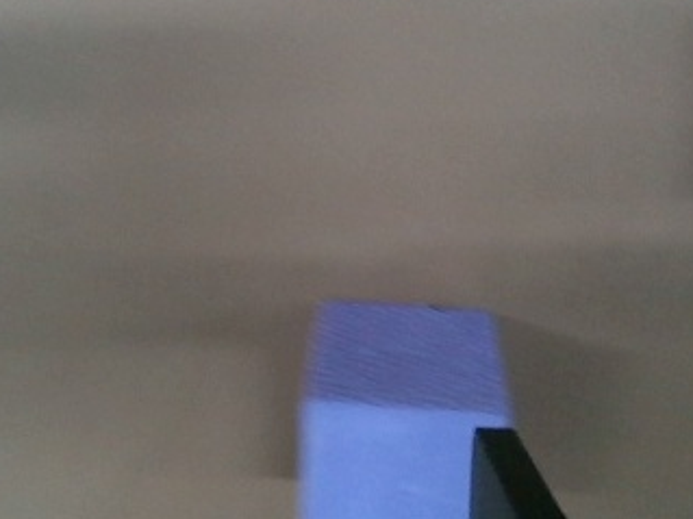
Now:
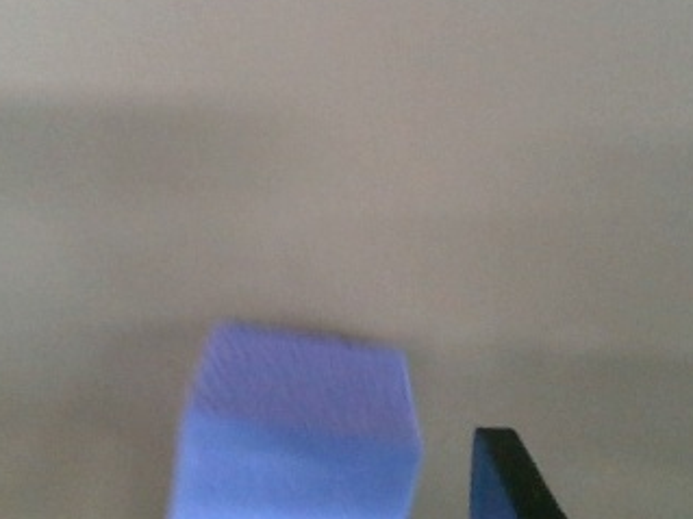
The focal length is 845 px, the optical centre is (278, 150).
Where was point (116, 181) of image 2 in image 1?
hidden
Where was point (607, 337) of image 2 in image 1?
out of view
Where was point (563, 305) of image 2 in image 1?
out of view
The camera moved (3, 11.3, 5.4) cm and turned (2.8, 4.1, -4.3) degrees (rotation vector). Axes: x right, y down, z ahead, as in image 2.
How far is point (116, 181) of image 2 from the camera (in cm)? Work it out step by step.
Same point in image 1: hidden, so can't triangulate
Depth ~ 25.4 cm
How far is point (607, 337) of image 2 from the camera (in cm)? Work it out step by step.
Same point in image 1: out of view, so can't triangulate
Depth ~ 25.4 cm
